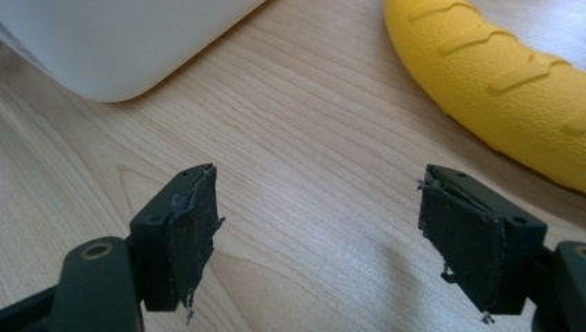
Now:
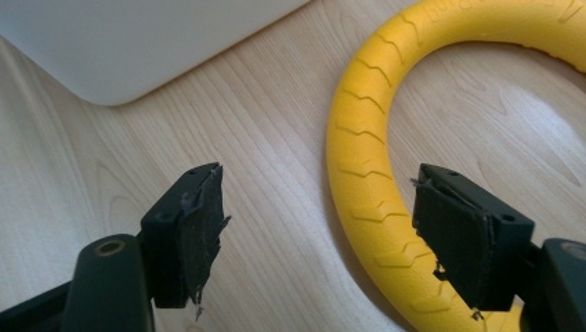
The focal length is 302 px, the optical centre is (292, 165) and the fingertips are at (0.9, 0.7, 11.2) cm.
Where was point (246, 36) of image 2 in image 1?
[256, 7]
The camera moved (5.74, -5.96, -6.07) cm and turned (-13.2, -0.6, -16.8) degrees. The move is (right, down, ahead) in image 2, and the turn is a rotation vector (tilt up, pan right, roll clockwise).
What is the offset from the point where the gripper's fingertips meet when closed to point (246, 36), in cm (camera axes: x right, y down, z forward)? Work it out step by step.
Match in image 1: (256, 7)
Lens distortion: small
Corrected for the turn = (256, 7) rotated by (13.2, 0.6, 16.8) degrees = (320, -99)
Parallax in y = -99 - 36 = -135 px
Pixels from centre = -99 - 165 = -264 px
Depth = (focal length × move down - pixels from centre × move ahead) / parallax = (302 × (-5.96) - (-264) × (-6.07)) / (-135) = (-1799.92 - 1602.48) / (-135) = -3402.4 / (-135) = 25.2 cm
Right of the camera = (x - centre x) × depth / focal length = (246 - 292) × 25.2 / 302 = -3.8 cm
Down from the camera = (y - centre y) × depth / focal length = (36 - 165) × 25.2 / 302 = -10.8 cm
From the fingertips = (right, down, depth) - fingertips = (-3.8, -10.8, 25.2) - (0.9, 0.7, 11.2) = (-4.7, -11.5, 14.0) cm
Is that point where the fingertips would close? no
